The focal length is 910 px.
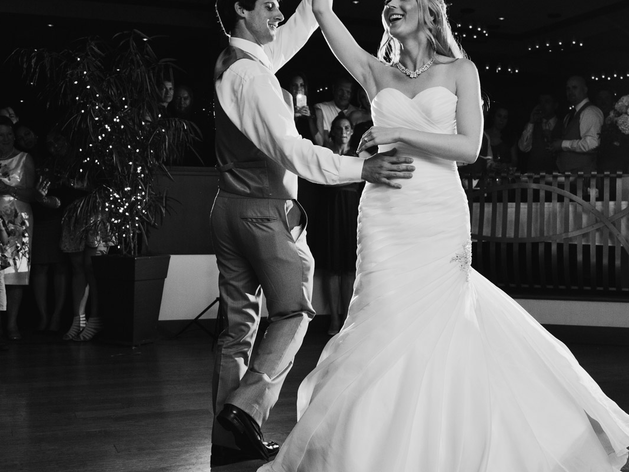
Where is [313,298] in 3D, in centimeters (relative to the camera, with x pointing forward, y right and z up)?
(767, 0, -52)

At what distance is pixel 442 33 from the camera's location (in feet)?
10.1

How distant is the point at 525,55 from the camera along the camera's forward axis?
1326 cm

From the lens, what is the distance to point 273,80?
3.09 meters

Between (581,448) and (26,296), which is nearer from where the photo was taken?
(581,448)

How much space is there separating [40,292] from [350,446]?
200 inches

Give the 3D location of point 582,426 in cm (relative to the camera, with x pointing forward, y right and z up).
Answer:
(277, 82, -58)

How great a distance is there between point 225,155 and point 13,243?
3.86 metres

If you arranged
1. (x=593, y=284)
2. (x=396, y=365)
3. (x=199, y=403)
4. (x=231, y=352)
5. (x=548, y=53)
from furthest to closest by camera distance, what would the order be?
1. (x=548, y=53)
2. (x=593, y=284)
3. (x=199, y=403)
4. (x=231, y=352)
5. (x=396, y=365)

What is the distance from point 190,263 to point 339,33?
4537mm

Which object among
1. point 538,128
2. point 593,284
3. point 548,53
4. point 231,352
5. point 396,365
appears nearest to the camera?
point 396,365

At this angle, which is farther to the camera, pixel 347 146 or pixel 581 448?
pixel 347 146

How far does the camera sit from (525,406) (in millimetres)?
2733

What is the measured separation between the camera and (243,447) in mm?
3222

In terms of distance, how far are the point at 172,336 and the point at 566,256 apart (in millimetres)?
3096

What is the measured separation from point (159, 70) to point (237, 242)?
3731 millimetres

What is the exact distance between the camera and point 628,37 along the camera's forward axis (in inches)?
460

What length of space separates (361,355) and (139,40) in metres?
8.63

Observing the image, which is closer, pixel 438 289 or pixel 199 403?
pixel 438 289

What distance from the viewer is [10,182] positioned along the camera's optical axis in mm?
7040

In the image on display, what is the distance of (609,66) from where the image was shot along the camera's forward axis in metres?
12.3

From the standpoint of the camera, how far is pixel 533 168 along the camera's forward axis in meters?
8.66

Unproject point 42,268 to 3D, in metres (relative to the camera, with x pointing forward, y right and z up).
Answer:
(7.28, -2.11, -0.25)
